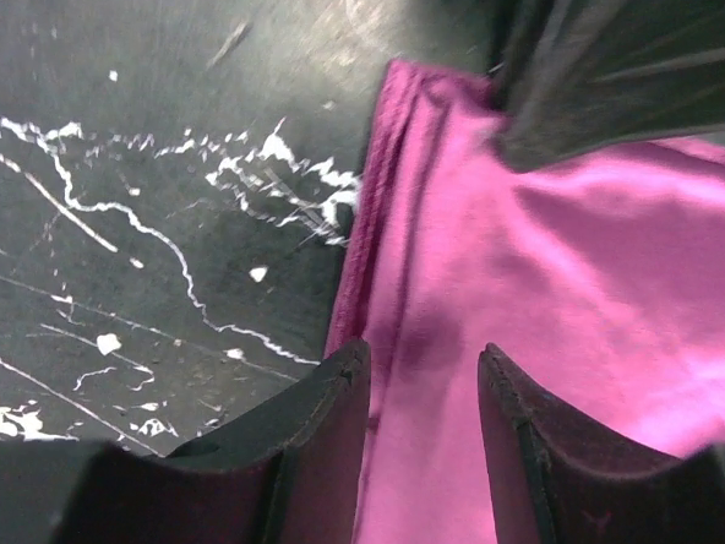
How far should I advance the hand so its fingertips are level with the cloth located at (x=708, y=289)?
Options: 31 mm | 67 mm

31 mm

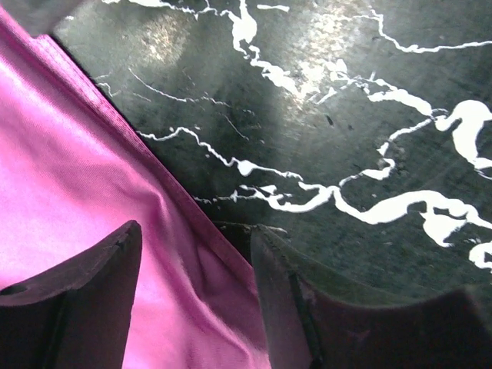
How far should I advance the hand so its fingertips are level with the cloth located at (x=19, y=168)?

21 mm.

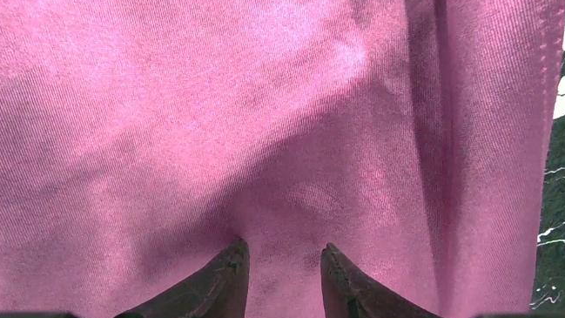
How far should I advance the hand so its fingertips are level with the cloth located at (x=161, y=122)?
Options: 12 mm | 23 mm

23 mm

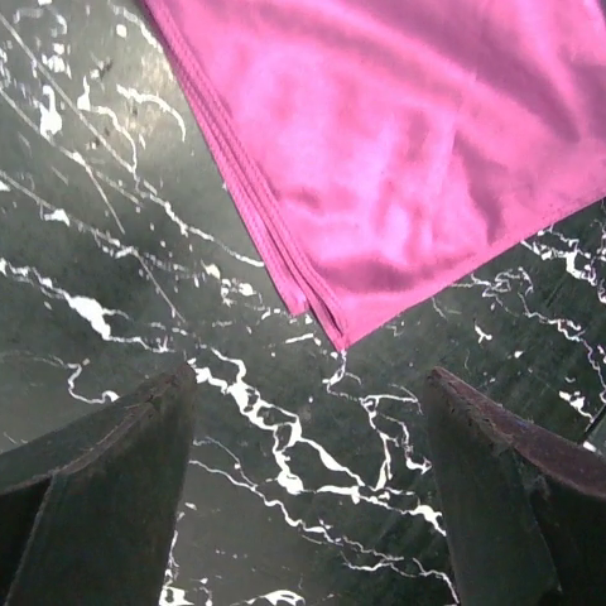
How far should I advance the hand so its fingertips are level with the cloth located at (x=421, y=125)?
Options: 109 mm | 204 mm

204 mm

